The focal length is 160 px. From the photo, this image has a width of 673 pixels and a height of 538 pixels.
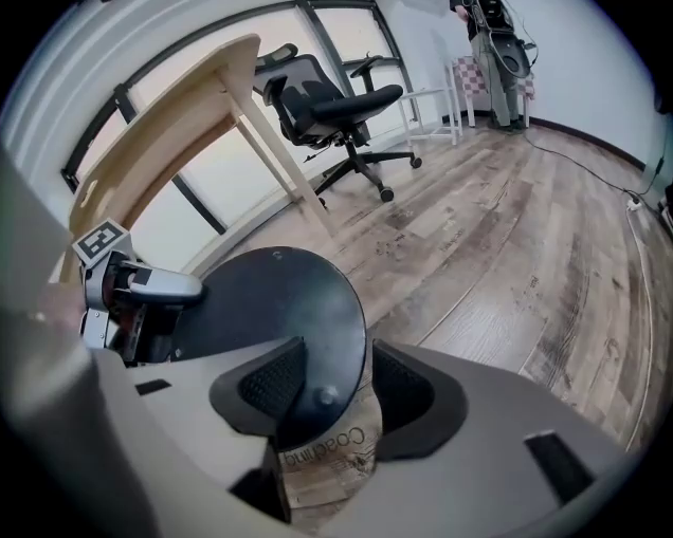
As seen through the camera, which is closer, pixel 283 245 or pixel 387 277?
pixel 387 277

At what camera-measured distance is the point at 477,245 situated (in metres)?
0.370

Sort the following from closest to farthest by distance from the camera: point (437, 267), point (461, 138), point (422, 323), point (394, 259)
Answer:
point (422, 323), point (437, 267), point (394, 259), point (461, 138)

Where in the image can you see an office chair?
[337,105]

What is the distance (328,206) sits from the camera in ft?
2.815

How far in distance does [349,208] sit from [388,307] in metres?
0.543

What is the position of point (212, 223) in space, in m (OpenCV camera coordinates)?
(-1.114, -0.403, 1.193)

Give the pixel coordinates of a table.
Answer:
(176, 113)

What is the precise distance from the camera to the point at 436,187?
0.602 meters

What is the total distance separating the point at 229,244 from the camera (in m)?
1.091

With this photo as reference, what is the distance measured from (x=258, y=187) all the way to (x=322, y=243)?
108.2cm

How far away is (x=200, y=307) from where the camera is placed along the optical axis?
12.4 centimetres

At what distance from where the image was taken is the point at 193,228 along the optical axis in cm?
115.3

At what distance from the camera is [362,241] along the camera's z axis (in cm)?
57.1

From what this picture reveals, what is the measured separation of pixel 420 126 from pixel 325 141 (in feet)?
3.701

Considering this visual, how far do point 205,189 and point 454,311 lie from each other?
177.2 cm

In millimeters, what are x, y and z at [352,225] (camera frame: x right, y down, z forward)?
(69, -183, 657)

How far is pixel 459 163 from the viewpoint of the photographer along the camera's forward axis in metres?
0.662
